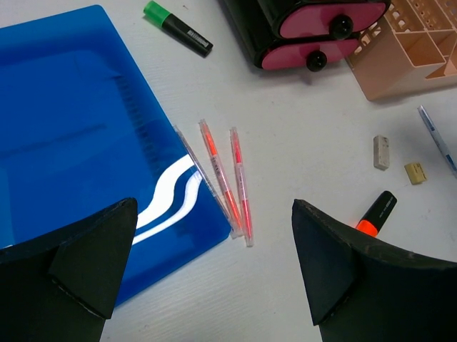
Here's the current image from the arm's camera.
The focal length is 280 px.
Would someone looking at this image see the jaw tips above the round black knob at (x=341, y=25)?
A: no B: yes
A
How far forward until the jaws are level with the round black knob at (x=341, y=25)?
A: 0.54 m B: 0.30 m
B
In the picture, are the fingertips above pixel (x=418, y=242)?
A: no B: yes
B
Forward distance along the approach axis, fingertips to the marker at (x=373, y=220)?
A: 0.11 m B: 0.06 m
A
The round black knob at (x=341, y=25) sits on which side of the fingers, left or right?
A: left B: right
B
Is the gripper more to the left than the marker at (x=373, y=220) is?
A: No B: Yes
B
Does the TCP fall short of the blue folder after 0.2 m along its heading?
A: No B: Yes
A
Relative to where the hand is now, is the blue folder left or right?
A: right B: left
B
